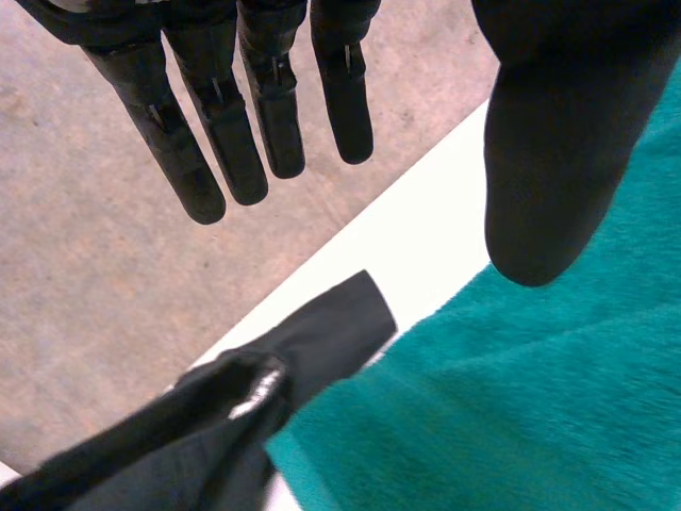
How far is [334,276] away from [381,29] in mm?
442

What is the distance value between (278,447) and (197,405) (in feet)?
0.321

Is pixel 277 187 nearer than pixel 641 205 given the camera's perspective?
No

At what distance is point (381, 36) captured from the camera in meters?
0.696

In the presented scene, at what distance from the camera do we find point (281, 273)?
2.195ft

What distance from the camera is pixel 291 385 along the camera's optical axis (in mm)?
330

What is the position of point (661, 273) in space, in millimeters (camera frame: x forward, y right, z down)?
(219, 170, 7)

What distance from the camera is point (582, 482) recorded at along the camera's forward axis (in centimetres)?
15.7

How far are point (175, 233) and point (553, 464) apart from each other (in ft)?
1.824

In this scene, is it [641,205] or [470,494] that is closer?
[470,494]

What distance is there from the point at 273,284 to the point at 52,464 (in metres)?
0.416

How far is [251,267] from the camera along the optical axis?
0.649m

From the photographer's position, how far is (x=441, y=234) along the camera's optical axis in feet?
1.426

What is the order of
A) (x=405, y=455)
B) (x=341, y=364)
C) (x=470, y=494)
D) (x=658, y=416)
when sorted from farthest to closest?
(x=341, y=364), (x=405, y=455), (x=470, y=494), (x=658, y=416)

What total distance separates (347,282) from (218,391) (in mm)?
175

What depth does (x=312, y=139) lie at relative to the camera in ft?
2.192

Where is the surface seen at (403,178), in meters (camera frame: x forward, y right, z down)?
(0.711, 0.106, -0.137)

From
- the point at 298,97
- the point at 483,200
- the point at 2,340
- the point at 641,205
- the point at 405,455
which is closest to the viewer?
the point at 405,455

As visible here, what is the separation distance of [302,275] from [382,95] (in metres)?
0.337

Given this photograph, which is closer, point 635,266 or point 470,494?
point 470,494

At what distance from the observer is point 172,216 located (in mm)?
598

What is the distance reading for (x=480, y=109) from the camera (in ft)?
2.500

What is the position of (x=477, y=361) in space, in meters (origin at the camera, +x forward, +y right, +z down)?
(0.228, 0.074, 0.056)
